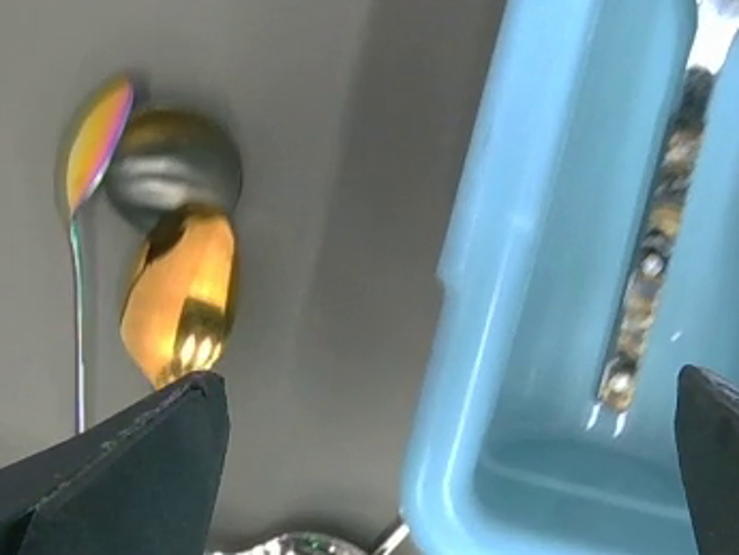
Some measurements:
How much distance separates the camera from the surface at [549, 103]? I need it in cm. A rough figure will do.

22 centimeters

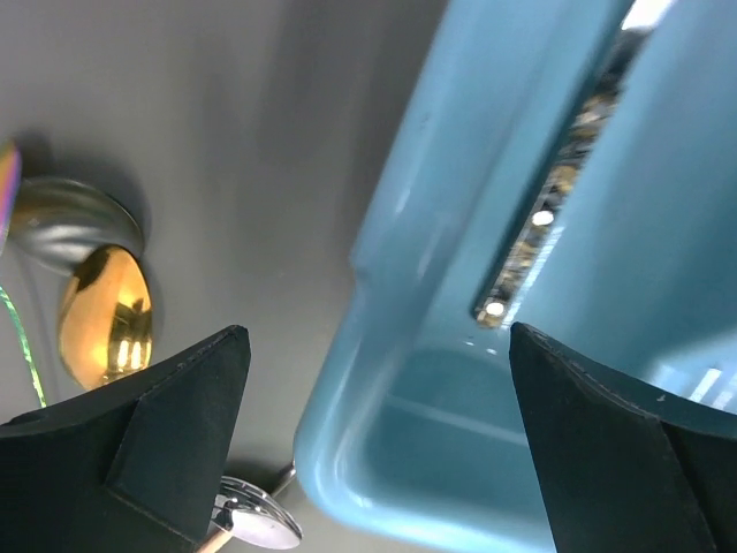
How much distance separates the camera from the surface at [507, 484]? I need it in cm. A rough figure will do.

15 centimeters

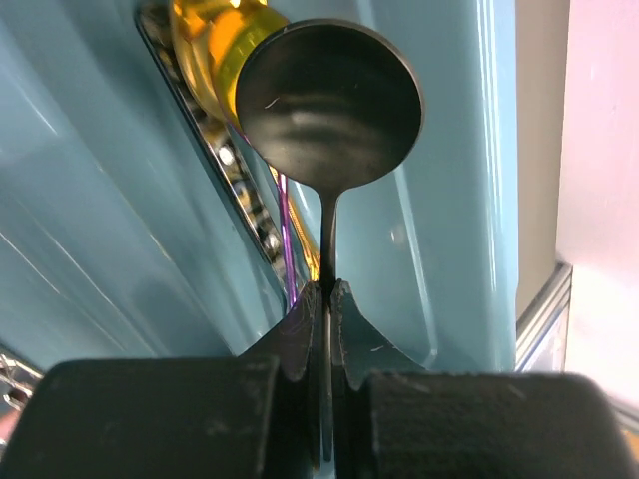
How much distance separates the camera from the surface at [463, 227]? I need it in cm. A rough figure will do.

17 centimeters

